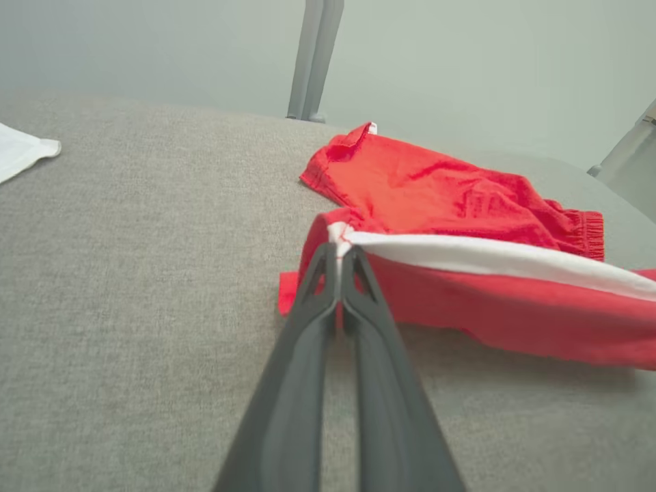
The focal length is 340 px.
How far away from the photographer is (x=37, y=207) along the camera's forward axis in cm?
21.6

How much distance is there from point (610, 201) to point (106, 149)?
0.665 metres

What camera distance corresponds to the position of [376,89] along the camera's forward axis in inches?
28.68

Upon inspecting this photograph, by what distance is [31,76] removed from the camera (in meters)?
0.556

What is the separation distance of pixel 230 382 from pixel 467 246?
13.5cm

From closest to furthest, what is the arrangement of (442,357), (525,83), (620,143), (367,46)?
1. (442,357)
2. (367,46)
3. (525,83)
4. (620,143)

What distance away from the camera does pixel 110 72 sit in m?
0.583

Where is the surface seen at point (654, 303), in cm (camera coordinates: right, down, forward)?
(18.7, 3.3, 18.5)

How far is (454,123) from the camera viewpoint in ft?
2.721

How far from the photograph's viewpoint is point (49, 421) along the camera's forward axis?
5.73 inches

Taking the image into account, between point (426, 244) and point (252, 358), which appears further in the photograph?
point (252, 358)

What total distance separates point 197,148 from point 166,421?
0.765 ft

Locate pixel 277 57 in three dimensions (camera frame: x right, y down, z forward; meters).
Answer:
(-0.096, -0.365, 0.627)

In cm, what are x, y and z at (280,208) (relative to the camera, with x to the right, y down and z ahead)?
(-3.9, -3.1, 27.2)

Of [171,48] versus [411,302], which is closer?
[411,302]

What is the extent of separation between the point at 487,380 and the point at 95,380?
8.82 inches

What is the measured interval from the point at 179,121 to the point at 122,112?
0.054 meters

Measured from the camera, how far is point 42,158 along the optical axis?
24.8 cm

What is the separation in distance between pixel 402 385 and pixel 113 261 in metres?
0.202

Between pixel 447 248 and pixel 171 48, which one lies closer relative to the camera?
pixel 447 248

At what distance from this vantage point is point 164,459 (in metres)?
0.149

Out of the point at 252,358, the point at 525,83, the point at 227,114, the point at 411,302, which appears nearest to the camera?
the point at 411,302

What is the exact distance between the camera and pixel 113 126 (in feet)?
0.992
